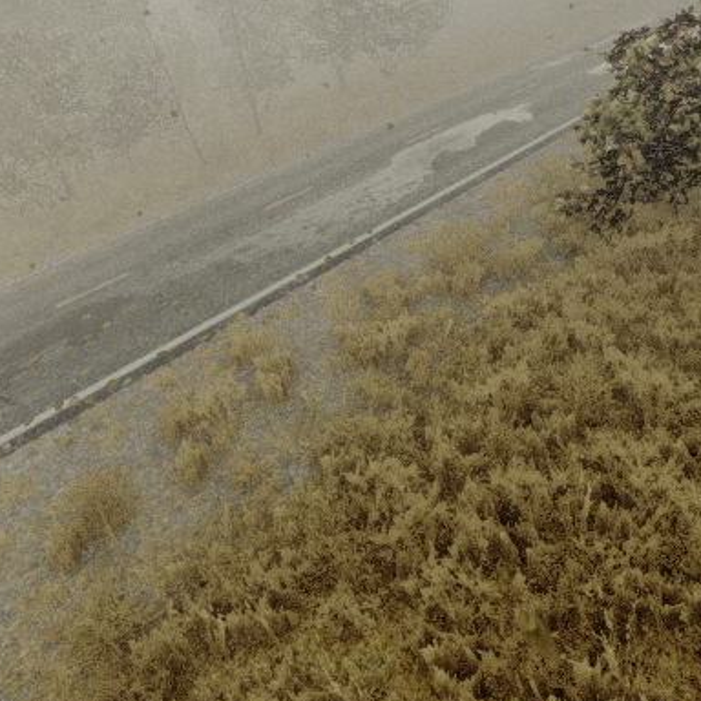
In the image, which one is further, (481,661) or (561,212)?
(561,212)

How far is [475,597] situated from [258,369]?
405 centimetres

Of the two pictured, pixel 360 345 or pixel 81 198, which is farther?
pixel 81 198

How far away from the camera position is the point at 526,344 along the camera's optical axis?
6288mm

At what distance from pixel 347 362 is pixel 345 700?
389 centimetres

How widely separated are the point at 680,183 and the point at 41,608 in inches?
323

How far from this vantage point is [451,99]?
66.0 ft

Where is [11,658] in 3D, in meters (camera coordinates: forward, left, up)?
(5.03, 2.75, -2.43)

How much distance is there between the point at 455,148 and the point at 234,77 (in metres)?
14.6

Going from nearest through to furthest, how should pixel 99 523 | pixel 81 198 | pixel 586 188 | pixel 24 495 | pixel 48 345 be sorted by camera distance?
pixel 99 523
pixel 24 495
pixel 586 188
pixel 48 345
pixel 81 198

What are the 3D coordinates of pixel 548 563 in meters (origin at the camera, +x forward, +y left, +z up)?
(4.87, -1.50, -1.57)

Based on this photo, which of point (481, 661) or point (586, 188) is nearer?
point (481, 661)

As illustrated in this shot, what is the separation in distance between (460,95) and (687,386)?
17757 millimetres

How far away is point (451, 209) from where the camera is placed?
36.9ft

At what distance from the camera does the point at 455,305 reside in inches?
321

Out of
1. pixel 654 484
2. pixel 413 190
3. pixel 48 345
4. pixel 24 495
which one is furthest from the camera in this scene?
pixel 413 190

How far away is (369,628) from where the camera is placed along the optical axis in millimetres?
4601

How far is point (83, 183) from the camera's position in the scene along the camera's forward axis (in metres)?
22.4

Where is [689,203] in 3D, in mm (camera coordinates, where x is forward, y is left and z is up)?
(9199, -5300, 2360)

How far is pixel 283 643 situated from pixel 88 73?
19158 mm

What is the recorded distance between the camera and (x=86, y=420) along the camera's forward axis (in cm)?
766

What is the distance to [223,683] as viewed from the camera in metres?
4.63

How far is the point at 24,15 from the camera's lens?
18.1 meters
